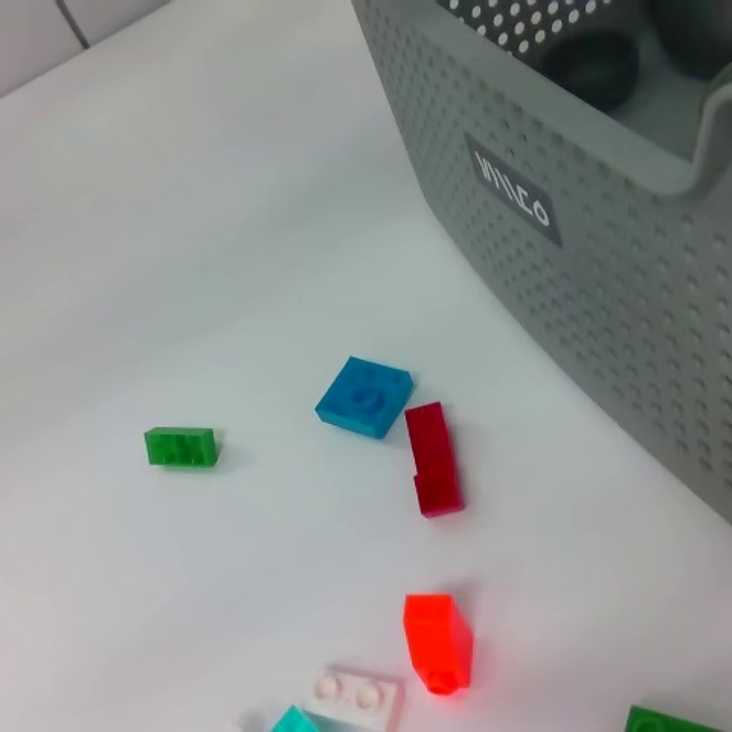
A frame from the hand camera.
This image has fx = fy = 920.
Prompt: Width across the blue block at (363, 395), please. Use inches.
Response: About 1.3 inches.

Prompt: Please work out how wide the dark red block at (433, 459) is. Use inches.
Response: About 0.6 inches.

Prompt: Give me the range from the camera to the dark red block at (433, 459). Use inches.
Response: About 14.4 inches.

Prompt: Checking: how far is the bin from my camera right now in inches?
Response: About 10.4 inches.

Prompt: How far is the blue block at (363, 395) from where the picture was taken in inches?
Response: About 15.8 inches.

